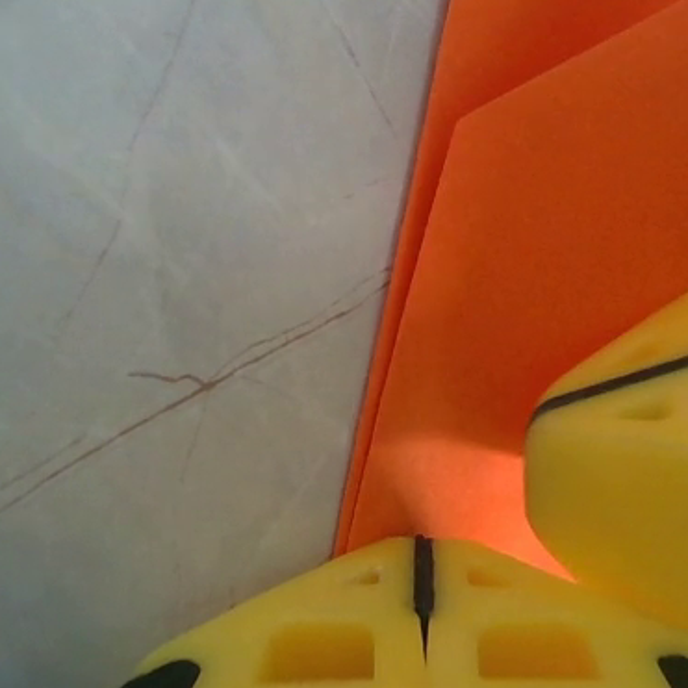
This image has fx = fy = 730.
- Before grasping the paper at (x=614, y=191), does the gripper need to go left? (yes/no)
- no
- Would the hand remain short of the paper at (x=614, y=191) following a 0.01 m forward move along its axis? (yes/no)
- yes
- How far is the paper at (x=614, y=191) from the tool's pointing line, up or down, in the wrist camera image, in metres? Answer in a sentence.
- To bring the jaws onto the paper at (x=614, y=191) vertically in the wrist view, the gripper should travel 0.045 m up.
